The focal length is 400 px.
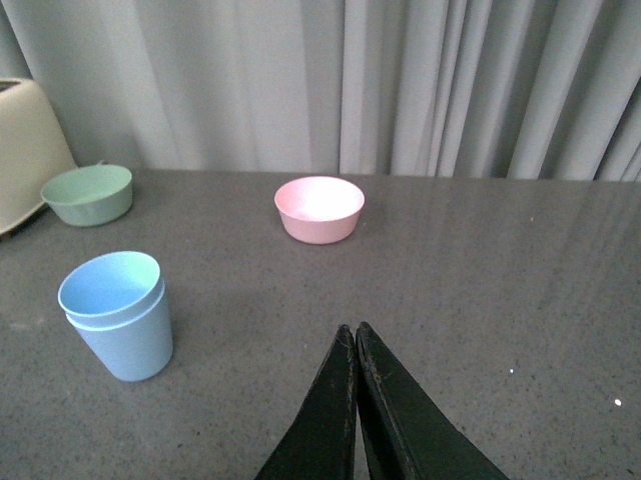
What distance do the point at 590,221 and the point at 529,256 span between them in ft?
0.51

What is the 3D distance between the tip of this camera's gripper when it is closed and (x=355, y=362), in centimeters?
1.8

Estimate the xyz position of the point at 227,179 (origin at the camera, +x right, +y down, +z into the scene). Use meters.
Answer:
(-0.160, -0.112, 0.686)

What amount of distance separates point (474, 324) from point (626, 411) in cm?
13.9

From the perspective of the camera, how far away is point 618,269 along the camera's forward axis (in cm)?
49.0

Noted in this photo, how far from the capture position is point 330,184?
23.10 inches

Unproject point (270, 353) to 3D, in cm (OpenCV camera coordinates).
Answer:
(-4.8, 10.4, 38.0)

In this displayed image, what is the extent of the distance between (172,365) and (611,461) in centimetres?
36.7

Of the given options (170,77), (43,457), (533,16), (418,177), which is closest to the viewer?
(43,457)

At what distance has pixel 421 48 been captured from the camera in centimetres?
55.9

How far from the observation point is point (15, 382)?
0.35 meters

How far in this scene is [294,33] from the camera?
22.10 inches

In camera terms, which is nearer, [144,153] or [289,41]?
[289,41]

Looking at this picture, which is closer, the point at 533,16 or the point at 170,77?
the point at 533,16

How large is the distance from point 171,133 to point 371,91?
34.1 cm

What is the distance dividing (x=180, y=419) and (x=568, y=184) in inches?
27.18

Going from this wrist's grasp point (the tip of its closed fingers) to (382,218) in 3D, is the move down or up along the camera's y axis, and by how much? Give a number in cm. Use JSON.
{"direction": "up", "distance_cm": 6.1}

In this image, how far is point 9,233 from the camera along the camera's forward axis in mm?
547

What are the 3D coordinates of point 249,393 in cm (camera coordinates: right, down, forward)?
(-6.1, 12.9, 34.5)

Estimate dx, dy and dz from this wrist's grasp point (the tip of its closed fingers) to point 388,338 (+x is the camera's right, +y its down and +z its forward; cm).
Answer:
(5.9, 7.1, 29.6)

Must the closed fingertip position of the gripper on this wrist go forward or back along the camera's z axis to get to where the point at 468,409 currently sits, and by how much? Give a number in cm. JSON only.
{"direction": "forward", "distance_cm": 23.4}

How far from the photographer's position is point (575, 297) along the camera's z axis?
447mm

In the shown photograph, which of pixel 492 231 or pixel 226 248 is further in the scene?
pixel 492 231

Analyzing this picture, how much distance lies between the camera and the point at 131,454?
30.1cm

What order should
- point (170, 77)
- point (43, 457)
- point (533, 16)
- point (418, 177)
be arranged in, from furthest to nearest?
point (418, 177) → point (170, 77) → point (533, 16) → point (43, 457)

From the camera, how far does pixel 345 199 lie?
573 mm

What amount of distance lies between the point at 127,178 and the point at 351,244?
0.35 meters
